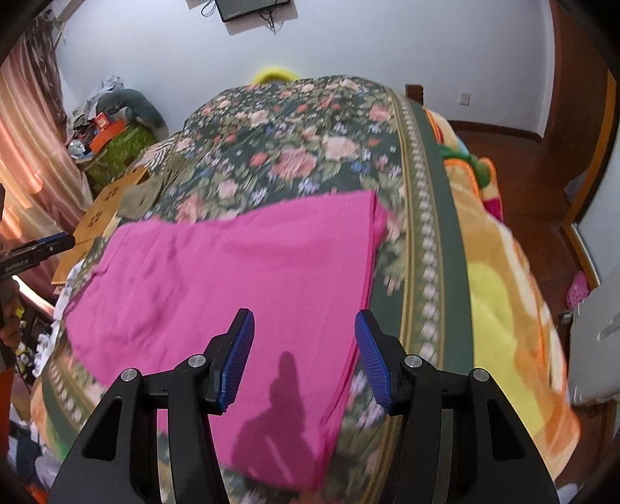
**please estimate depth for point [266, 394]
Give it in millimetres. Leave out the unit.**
146

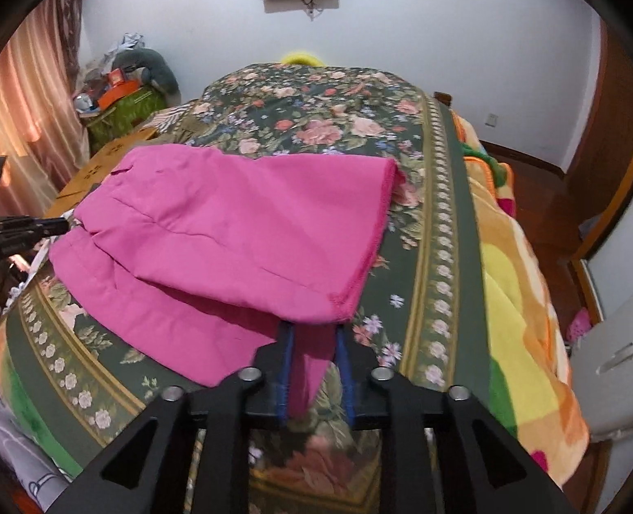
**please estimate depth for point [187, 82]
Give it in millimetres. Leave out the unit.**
1262

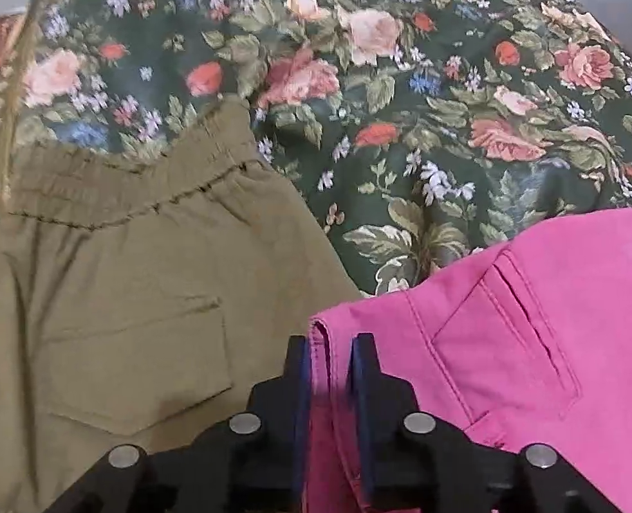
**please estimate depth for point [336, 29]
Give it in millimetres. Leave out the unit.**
262

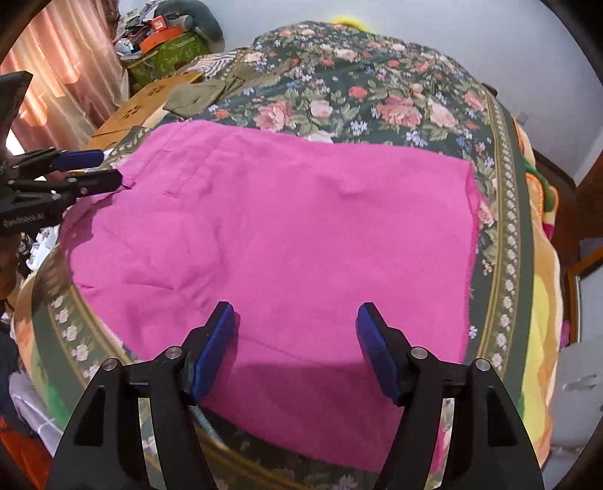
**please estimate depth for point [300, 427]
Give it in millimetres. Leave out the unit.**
85

